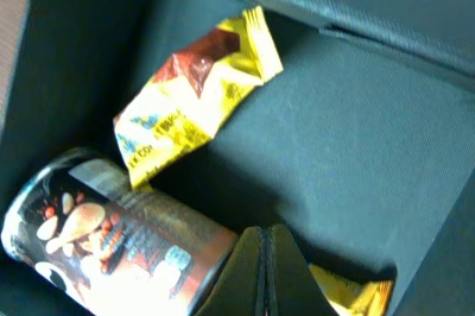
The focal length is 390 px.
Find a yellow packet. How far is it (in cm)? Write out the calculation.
Position in the image: (172, 119)
Endpoints: (125, 162), (265, 24)
Span in the image = √((265 − 125)² + (162 − 24)²) = 197 px
Physical span ≈ 9.8 cm
Depth = focal length × physical span ÷ span in the image = 390 × 9.8 ÷ 197 = 19.4 cm
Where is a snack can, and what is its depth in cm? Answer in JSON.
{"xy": [116, 244], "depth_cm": 16.8}
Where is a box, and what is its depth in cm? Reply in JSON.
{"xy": [401, 151], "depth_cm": 18.5}
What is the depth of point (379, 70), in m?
0.185
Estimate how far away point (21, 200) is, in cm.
18.0
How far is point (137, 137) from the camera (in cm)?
19.5
